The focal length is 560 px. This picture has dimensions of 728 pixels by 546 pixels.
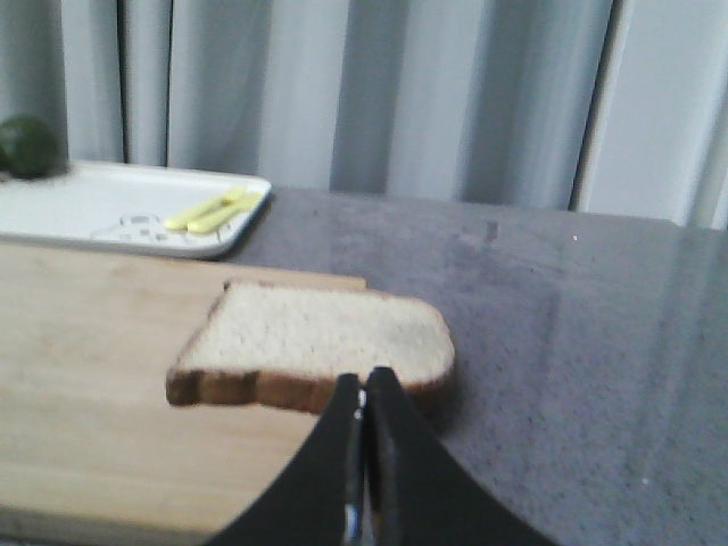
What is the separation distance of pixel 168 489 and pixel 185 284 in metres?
0.189

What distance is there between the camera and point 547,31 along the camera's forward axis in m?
0.698

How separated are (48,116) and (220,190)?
302 mm

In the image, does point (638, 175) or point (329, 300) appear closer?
point (329, 300)

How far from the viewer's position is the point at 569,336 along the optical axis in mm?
394

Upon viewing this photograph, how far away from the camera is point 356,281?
0.414 m

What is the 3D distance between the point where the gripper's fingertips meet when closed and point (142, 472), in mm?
145

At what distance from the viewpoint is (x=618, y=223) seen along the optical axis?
0.700 meters

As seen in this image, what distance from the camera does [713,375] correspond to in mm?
357

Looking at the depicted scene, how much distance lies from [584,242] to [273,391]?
0.459 meters

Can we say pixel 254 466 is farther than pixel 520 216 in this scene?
No

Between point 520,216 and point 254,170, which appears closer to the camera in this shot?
point 520,216

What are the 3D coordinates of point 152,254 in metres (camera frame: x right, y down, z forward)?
(-0.172, -0.005, 0.466)

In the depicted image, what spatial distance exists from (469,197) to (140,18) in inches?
18.56

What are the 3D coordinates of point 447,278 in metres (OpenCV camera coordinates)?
(0.075, 0.016, 0.483)

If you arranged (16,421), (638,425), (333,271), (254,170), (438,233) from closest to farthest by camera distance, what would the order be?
(16,421), (638,425), (333,271), (438,233), (254,170)

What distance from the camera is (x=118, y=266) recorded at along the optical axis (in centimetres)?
40.0

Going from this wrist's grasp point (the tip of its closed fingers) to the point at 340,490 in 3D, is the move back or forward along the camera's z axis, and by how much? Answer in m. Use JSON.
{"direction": "back", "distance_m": 0.045}

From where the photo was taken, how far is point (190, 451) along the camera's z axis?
23.3cm

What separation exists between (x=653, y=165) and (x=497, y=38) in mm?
252

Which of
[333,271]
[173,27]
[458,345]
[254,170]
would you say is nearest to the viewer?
[458,345]

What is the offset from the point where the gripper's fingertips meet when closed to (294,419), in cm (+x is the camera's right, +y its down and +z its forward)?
(-3.4, 4.2, 14.4)

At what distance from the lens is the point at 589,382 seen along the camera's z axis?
0.338 meters

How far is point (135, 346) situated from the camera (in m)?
0.306

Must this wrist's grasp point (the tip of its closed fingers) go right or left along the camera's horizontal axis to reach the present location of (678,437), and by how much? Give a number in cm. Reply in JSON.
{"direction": "right", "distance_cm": 16.2}

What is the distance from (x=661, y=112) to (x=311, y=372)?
616 mm

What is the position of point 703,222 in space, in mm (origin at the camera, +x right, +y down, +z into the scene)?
(433, -47, 713)
